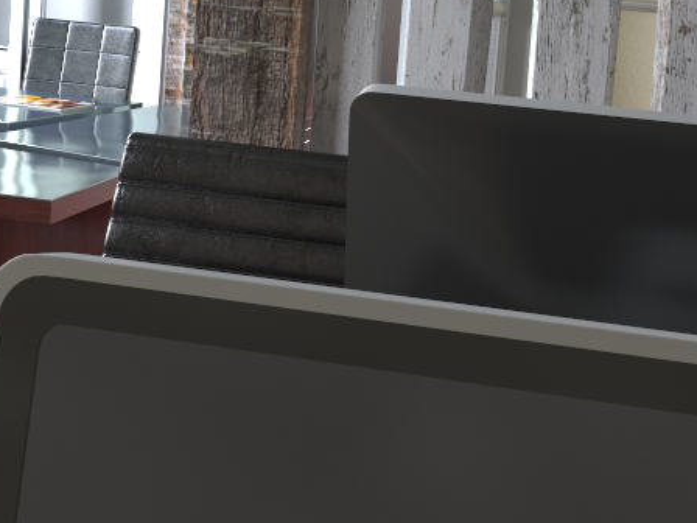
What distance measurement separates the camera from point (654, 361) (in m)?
0.41

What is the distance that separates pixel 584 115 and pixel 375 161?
0.16 meters

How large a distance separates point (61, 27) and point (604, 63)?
342 centimetres

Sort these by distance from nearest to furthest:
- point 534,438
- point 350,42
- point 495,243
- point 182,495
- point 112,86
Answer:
point 534,438 < point 182,495 < point 495,243 < point 350,42 < point 112,86

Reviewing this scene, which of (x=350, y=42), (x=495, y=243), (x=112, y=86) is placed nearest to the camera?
(x=495, y=243)

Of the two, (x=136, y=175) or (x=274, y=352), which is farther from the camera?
(x=136, y=175)

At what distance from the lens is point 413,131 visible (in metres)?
1.00

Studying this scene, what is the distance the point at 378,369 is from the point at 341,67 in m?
1.79

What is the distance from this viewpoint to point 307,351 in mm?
437

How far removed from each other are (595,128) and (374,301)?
57 cm

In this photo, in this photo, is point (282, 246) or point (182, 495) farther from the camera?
point (282, 246)

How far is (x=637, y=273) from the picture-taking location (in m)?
0.98

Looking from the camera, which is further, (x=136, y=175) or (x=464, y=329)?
(x=136, y=175)

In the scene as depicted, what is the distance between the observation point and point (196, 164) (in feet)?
6.31

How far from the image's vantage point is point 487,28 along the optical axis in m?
2.13

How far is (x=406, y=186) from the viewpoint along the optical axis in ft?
3.34

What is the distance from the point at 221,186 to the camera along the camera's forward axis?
1919mm

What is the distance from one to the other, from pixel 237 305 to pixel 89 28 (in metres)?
4.83

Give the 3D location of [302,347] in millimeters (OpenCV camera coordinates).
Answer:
(-14, 26, 437)

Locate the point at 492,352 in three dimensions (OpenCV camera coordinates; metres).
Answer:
(0.04, 0.03, 0.42)

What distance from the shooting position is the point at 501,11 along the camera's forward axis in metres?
3.35

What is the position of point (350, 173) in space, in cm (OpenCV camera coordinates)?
(0, -7, 103)

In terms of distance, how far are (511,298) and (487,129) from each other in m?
0.12
